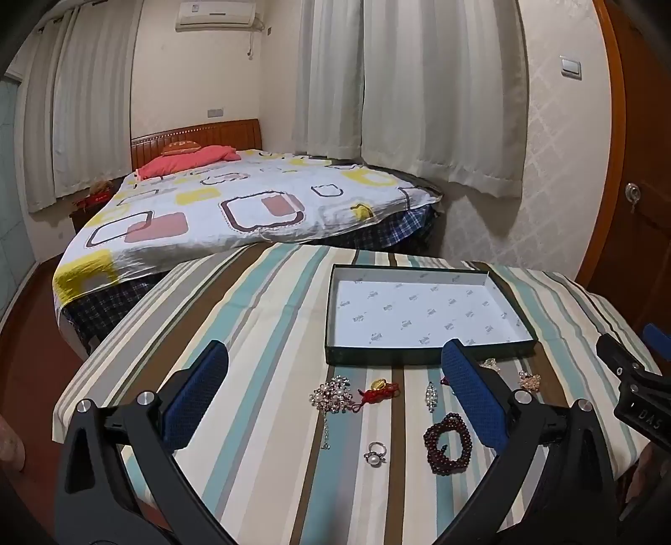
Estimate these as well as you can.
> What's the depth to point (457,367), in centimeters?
Looks like 8.8 cm.
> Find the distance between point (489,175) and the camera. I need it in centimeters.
That's 80.0 cm.
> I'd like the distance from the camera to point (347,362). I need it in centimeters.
Depth: 31.4 cm.
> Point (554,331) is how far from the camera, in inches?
Maybe 13.9 in.
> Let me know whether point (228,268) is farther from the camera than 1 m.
no
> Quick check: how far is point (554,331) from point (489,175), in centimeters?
About 67.2 cm, straight-line.
